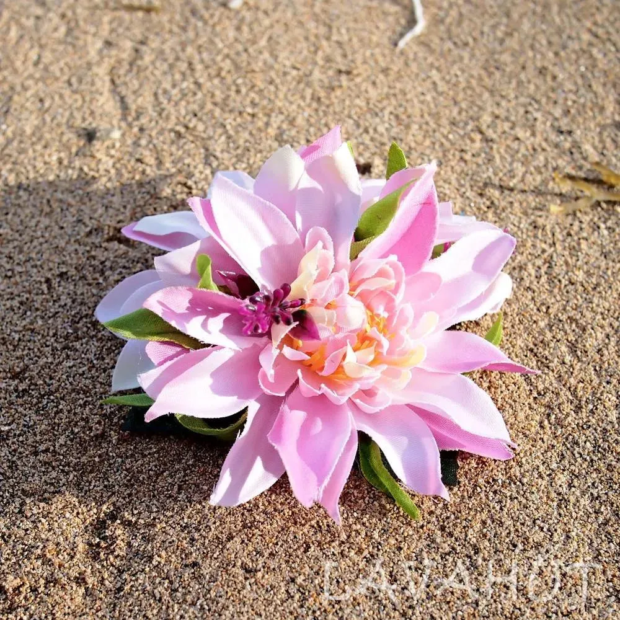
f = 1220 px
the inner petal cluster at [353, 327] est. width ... 1.7 inches.
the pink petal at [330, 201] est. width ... 0.7 inches.
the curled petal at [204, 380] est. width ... 0.8 inches.
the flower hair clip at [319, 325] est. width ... 5.0 inches.
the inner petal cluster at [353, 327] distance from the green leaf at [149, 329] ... 2.4 inches.
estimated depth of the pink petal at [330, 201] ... 14.7 inches.
